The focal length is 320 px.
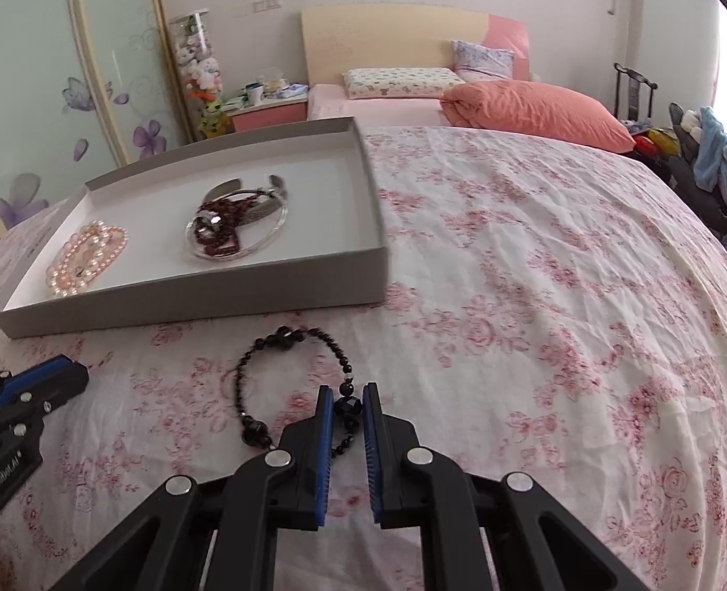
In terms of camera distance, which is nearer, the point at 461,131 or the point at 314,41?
the point at 461,131

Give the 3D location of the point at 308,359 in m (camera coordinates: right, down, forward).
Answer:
(-0.025, 0.028, 0.141)

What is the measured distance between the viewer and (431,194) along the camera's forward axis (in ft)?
0.76

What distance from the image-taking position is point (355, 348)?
144 mm

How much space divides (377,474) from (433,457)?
0.048 feet

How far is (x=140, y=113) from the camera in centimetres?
122.8

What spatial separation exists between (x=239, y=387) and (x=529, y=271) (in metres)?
0.17

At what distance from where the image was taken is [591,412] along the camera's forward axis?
0.11 meters

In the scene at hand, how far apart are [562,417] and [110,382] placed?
224 millimetres

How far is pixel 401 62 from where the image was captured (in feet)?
5.37

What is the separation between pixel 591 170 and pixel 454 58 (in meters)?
1.92

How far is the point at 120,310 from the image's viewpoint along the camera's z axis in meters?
0.14

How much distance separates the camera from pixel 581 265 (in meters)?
0.18

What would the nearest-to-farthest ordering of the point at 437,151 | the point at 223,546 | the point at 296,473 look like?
the point at 223,546
the point at 296,473
the point at 437,151

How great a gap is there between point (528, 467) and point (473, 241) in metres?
0.14

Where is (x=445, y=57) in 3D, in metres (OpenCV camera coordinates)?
(0.534, -1.512, 1.607)

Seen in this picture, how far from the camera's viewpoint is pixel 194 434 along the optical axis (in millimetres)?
116

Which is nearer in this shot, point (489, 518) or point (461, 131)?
point (489, 518)

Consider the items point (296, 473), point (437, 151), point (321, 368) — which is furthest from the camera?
point (437, 151)

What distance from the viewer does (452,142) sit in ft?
1.01

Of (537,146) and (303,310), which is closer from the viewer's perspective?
(303,310)

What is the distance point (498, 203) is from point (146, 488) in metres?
0.28

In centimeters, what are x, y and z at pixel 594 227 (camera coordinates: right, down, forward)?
(18.5, -5.7, 20.8)
